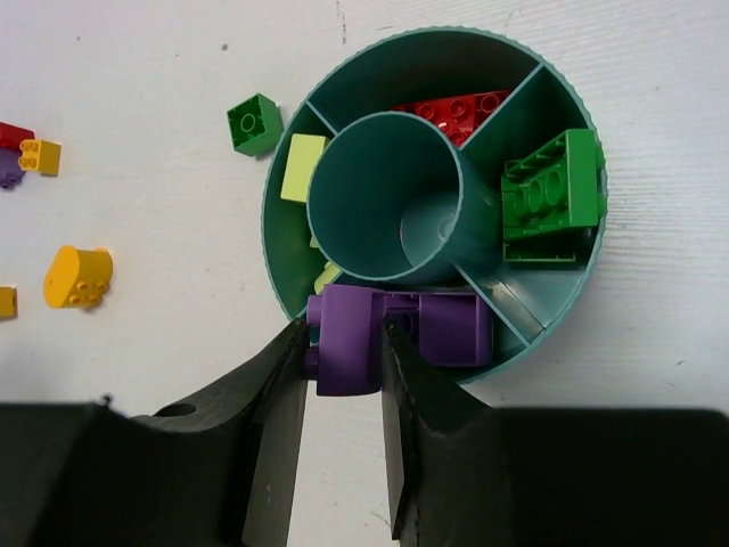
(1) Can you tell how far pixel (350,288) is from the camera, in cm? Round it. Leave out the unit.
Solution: 14
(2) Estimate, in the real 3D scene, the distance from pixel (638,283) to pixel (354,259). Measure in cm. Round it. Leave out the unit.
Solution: 15
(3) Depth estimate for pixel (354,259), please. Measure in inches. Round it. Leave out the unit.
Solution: 7
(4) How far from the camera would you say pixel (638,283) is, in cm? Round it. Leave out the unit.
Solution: 23
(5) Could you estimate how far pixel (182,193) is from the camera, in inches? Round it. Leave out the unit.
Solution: 15
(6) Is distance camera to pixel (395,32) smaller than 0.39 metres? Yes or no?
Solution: Yes
